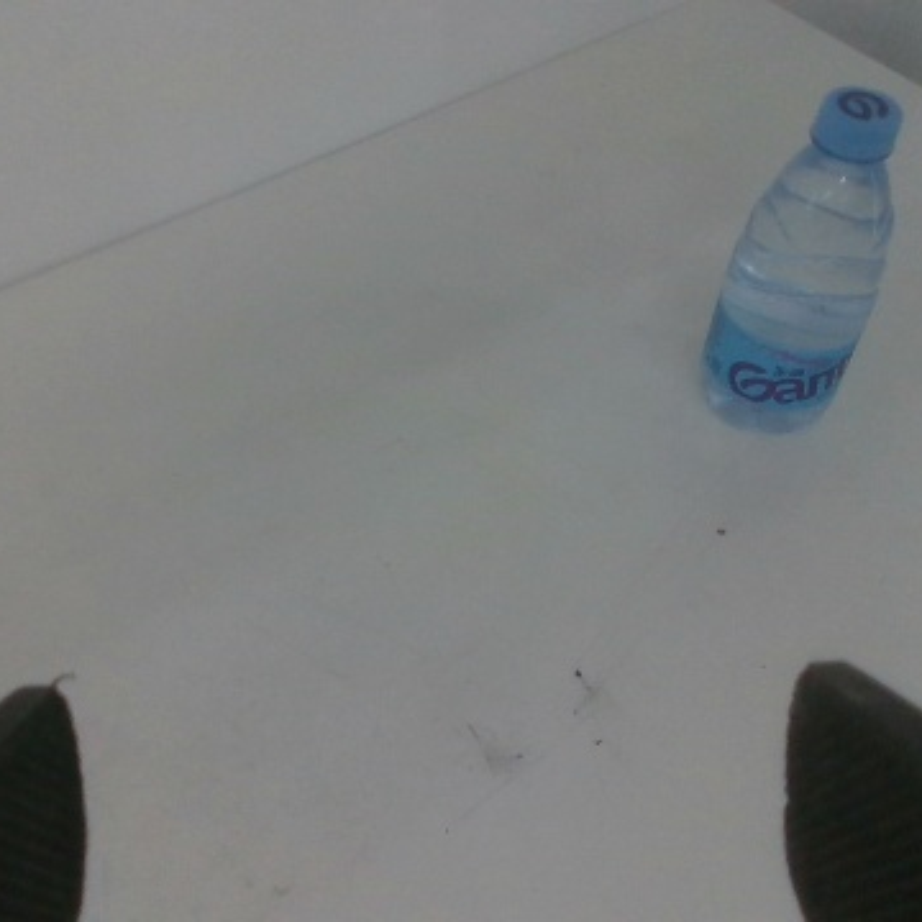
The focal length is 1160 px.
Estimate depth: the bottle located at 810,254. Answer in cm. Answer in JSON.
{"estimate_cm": 47.5}
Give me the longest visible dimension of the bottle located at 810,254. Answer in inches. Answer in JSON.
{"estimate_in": 6.4}
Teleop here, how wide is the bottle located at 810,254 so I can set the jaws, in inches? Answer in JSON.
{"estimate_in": 2.3}
